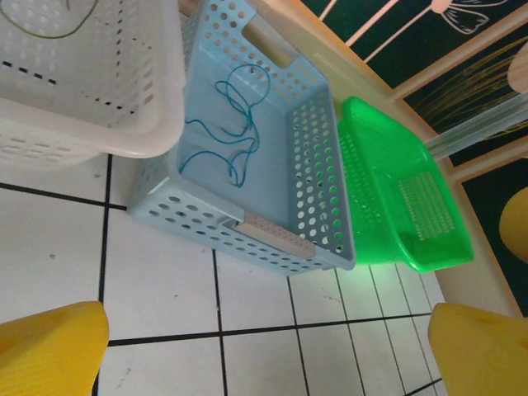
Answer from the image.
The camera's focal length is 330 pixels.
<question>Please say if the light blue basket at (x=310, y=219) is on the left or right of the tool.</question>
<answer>right</answer>
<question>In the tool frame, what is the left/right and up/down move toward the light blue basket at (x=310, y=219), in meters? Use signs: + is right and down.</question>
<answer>0.053, 0.116</answer>
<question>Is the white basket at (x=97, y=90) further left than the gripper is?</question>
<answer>yes</answer>
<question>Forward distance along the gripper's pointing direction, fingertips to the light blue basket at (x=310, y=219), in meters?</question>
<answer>0.260</answer>
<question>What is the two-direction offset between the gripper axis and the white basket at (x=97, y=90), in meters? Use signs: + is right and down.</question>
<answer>-0.125, -0.038</answer>
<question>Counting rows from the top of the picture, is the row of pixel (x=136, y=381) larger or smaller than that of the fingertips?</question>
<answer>larger</answer>
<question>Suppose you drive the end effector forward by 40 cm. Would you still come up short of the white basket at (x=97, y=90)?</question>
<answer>no</answer>
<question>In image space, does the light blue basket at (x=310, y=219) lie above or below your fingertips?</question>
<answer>above</answer>
